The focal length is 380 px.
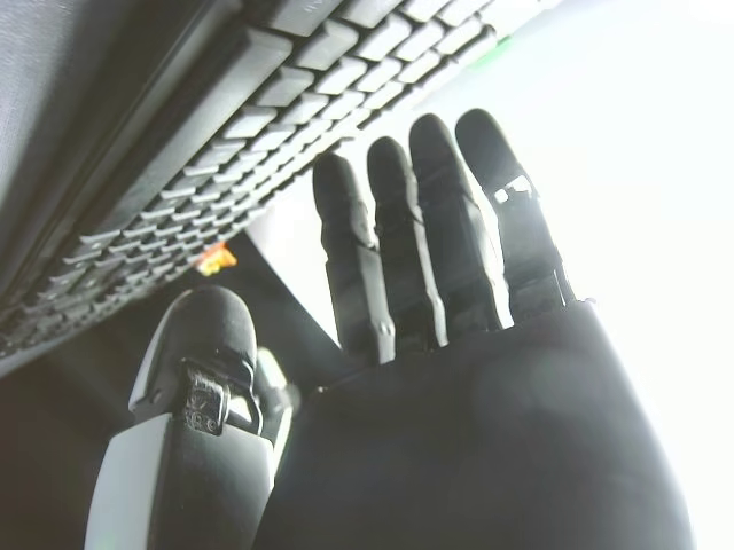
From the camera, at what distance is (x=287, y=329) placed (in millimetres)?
613
